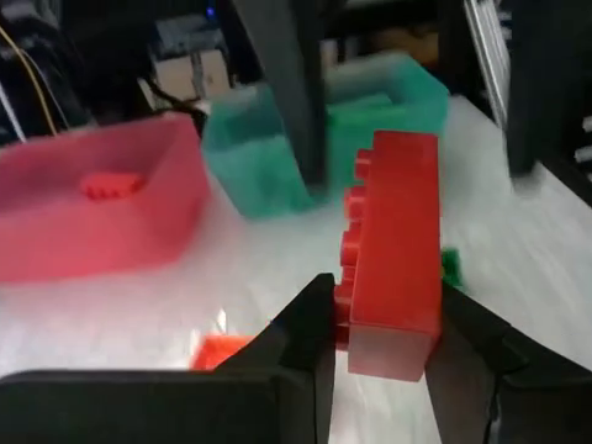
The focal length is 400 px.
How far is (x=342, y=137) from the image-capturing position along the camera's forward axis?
0.285 meters

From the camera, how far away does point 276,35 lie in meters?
0.099

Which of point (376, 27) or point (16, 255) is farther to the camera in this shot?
point (376, 27)

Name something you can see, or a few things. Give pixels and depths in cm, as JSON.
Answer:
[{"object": "red block", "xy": [392, 248], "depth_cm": 9.2}, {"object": "teal tray", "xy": [392, 91], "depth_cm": 35.9}]

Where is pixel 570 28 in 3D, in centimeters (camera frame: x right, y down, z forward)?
(6.0, -4.3, 8.3)

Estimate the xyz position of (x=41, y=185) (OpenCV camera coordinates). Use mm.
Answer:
(-251, -36, 413)

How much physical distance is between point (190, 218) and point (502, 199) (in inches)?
9.52

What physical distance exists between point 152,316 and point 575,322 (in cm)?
25.1

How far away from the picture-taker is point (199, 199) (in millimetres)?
355

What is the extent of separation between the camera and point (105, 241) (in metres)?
0.290

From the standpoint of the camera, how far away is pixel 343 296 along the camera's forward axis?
0.292 ft

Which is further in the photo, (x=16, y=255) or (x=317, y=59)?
(x=16, y=255)

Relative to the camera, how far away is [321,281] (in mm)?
99

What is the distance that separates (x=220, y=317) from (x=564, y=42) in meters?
0.226

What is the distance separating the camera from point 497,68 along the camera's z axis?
0.346 meters

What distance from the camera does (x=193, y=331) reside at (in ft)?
0.829

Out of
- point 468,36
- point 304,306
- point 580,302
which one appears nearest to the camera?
point 304,306
